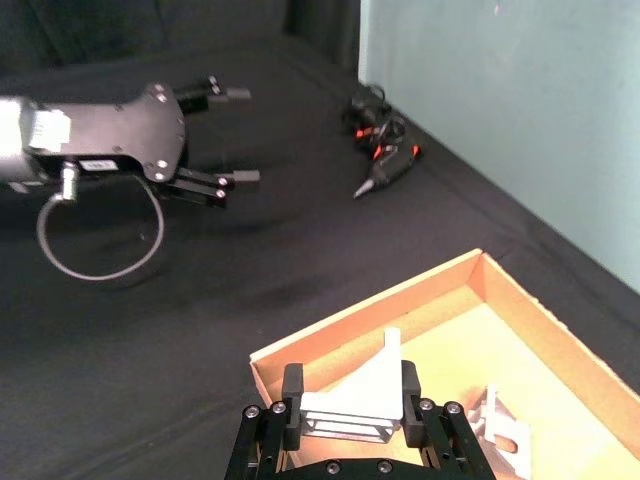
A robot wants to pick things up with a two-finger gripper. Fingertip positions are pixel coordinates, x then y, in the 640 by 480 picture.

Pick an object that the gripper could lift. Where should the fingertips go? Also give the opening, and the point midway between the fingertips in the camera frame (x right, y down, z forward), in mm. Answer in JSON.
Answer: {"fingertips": [[352, 143], [420, 133]], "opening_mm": 86, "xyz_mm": [78, -118, 454]}

